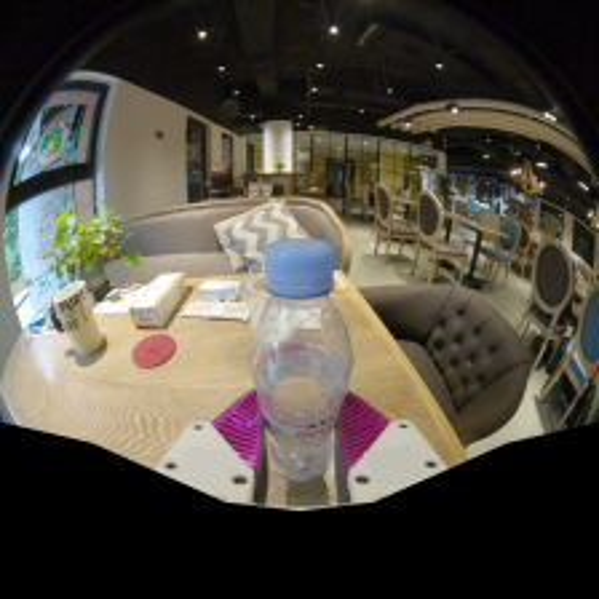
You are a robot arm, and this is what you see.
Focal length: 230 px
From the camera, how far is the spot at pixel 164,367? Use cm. approx. 31.2 cm
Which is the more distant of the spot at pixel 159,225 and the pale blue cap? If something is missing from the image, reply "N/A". the spot at pixel 159,225
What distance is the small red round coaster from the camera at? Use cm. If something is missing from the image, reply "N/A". approx. 34.6 cm
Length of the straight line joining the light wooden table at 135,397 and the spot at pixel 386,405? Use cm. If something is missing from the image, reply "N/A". approx. 35.2 cm
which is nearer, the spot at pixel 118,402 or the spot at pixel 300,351 the spot at pixel 300,351
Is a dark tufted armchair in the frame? yes
